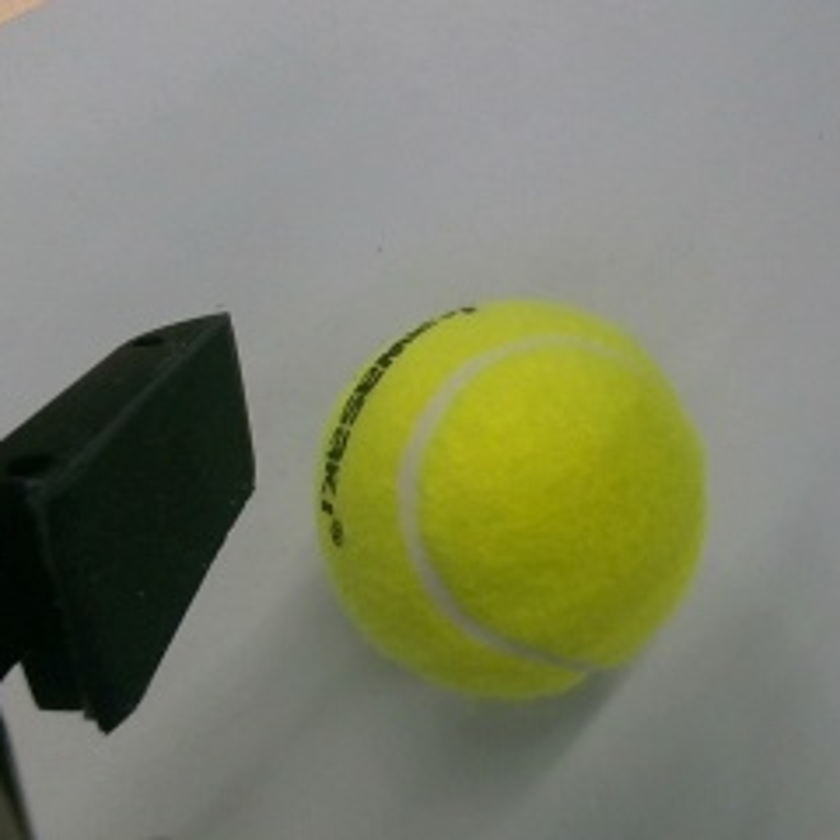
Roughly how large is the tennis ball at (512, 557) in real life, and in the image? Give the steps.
True span ≈ 6.1 cm
Edges: (512, 302), (512, 698)
Apparent span = 698 − 302 = 396 px
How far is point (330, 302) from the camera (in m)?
0.176
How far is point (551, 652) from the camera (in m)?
0.109
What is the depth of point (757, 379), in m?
0.185
